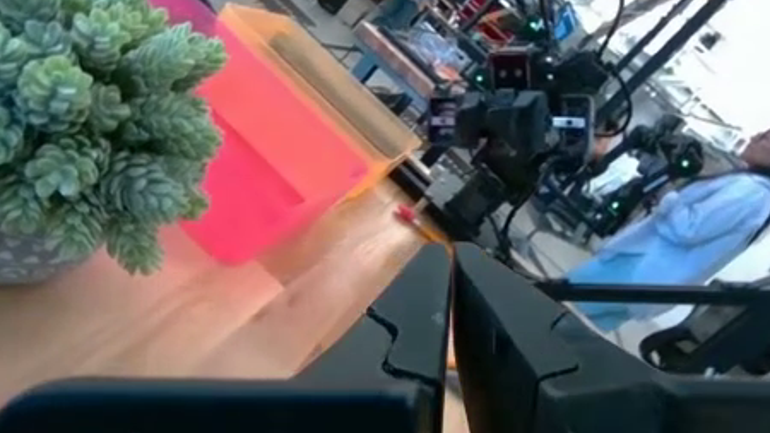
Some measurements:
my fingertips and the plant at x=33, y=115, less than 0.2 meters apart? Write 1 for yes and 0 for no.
1
